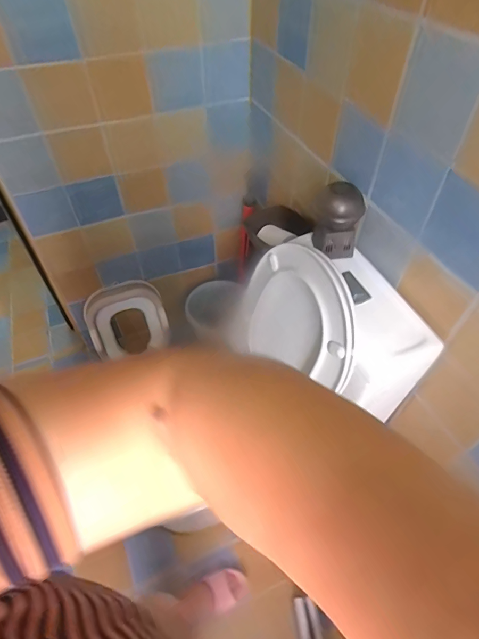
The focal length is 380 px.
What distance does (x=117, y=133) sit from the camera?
3.353 feet

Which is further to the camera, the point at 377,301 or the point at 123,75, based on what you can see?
the point at 123,75

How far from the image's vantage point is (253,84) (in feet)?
3.466

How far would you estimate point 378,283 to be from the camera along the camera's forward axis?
0.773 m

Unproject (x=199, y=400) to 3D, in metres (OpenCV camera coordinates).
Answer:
(-0.018, 0.036, 0.168)

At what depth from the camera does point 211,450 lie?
0.164m

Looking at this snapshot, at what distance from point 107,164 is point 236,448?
1.117 m

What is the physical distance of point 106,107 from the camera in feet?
3.931

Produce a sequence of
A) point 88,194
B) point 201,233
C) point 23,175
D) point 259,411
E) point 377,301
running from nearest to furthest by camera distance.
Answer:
point 259,411 < point 377,301 < point 23,175 < point 88,194 < point 201,233

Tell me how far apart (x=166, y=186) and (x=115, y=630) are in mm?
1177

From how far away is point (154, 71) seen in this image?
999 mm

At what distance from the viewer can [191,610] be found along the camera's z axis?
3.322ft

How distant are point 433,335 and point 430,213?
223mm

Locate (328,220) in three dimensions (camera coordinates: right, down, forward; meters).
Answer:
(0.175, -0.195, 0.746)

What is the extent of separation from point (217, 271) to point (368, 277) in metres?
0.794

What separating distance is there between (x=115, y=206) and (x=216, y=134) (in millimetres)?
394

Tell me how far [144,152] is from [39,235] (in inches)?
16.71

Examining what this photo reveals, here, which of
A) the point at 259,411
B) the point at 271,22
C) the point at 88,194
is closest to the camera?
the point at 259,411

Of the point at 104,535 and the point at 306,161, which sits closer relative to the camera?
the point at 104,535

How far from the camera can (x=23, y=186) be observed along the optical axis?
1.069 meters

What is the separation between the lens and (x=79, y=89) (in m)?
1.139

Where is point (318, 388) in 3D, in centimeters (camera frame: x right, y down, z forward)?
(3.3, 2.9, 15.8)
